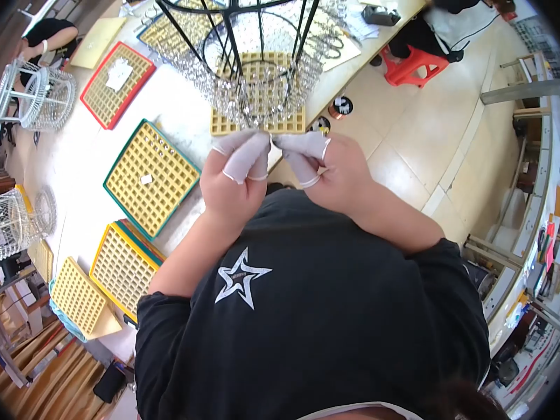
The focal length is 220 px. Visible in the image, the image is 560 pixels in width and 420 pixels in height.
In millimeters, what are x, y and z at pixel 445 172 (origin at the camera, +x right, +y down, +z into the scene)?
(1376, -311, 1373)

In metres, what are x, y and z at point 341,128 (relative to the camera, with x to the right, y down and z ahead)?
(0.412, -0.540, 1.311)

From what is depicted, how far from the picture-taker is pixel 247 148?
182 mm

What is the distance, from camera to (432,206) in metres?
1.384

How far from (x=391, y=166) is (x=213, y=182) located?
1.438 metres

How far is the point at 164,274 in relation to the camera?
27.3cm

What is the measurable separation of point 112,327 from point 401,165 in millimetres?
1903

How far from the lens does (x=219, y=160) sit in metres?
0.191

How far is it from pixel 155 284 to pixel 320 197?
271mm

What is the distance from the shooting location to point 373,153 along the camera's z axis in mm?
1307

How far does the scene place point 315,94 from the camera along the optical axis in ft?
1.773

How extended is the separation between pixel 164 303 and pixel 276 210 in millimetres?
226

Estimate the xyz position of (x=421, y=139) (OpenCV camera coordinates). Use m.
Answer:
(1.076, -0.535, 1.306)

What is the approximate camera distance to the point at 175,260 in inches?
10.60

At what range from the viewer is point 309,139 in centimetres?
18.5

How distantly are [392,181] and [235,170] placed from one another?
1442mm

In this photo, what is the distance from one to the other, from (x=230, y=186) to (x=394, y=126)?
1509 millimetres

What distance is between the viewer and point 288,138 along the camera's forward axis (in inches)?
7.74
